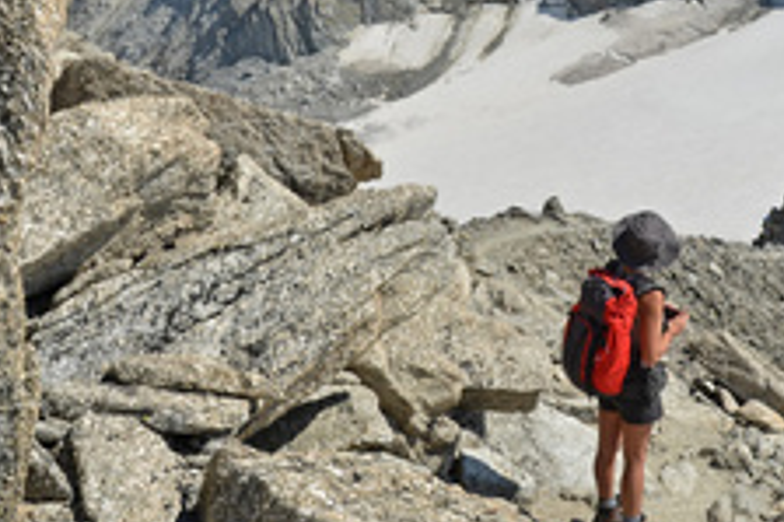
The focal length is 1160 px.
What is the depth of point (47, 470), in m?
5.79
